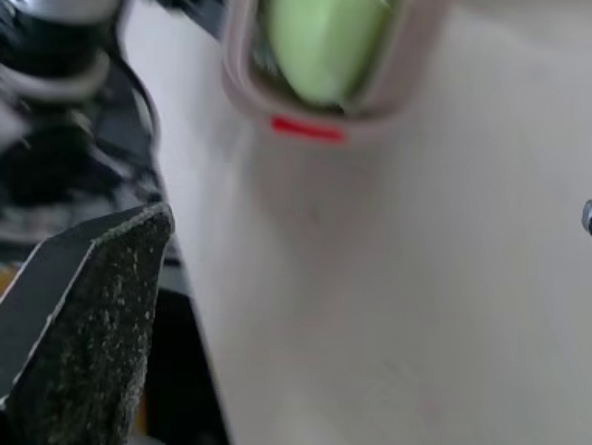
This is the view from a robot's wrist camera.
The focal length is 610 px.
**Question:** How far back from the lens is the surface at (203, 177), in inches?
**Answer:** about 14 in

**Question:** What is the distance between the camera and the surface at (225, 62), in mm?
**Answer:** about 119 mm

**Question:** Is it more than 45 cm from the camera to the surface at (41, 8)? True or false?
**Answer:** false

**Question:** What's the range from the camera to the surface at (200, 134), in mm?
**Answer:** about 370 mm

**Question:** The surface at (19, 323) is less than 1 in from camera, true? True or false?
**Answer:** false

